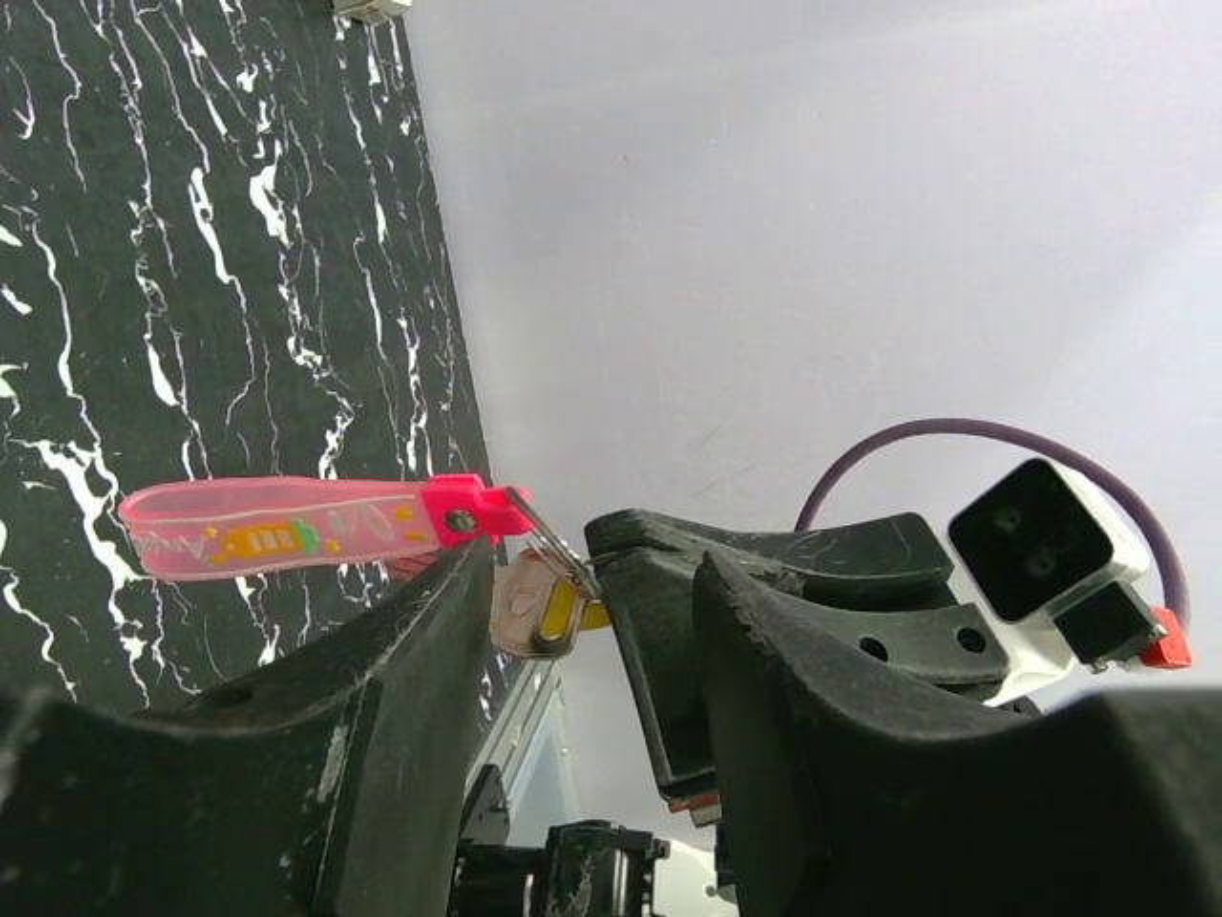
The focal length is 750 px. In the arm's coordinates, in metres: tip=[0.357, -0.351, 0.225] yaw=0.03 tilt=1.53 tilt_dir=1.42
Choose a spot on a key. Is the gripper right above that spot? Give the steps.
Key: at (554, 616)
Going straight down, the gripper lands: left of the picture
Offset right in the picture ≈ 0.017 m
Offset up in the picture ≈ -0.006 m
Picture right, in the arm's axes = (cos(yaw), sin(yaw)) = (cos(0.03), sin(0.03)) = (1.000, 0.030)
Picture up, in the arm's axes = (-sin(yaw), cos(yaw)) = (-0.030, 1.000)
Move = offset right × picture right + offset up × picture up = 0.017 × (1.000, 0.030) + (-0.006) × (-0.030, 1.000) = (0.017, -0.005) m
Goal = tip + move = (0.357, -0.351) + (0.017, -0.005) = (0.374, -0.356) m
Distance to move = √(0.017² + (-0.005)²) = 0.018 m
Lined up (within 0.02 m)? 0.018 < 0.02, so yes
